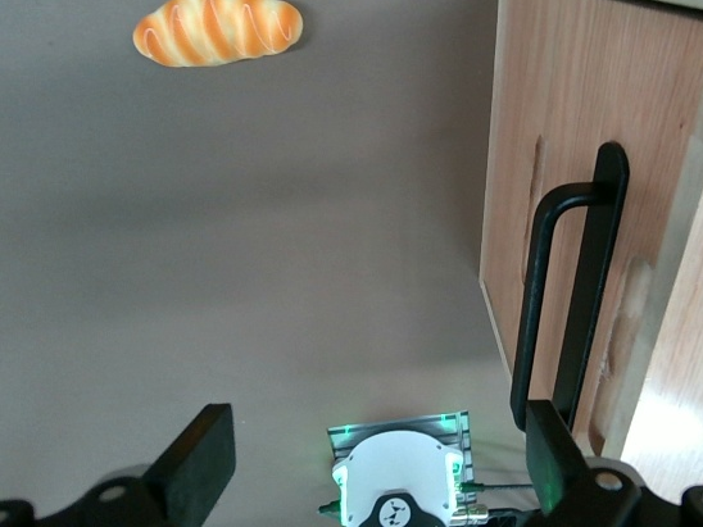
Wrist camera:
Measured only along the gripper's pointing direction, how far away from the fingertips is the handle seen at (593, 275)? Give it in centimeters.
about 9.3 cm
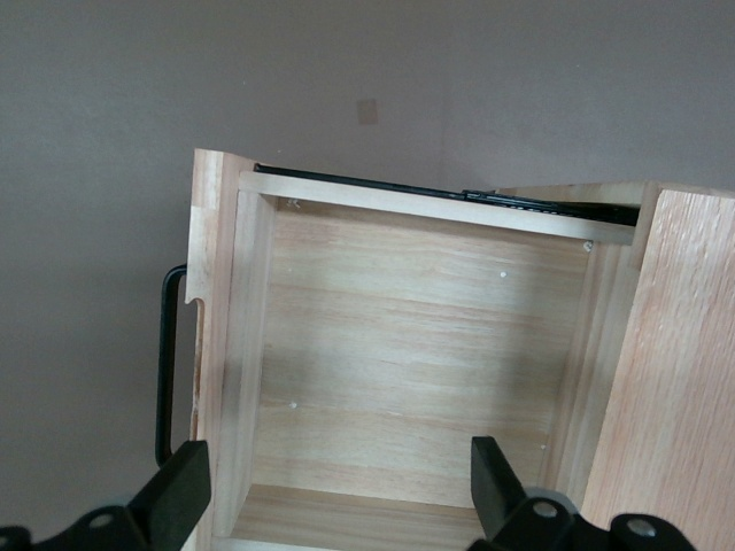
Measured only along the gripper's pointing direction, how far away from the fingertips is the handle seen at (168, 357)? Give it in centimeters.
about 16.2 cm
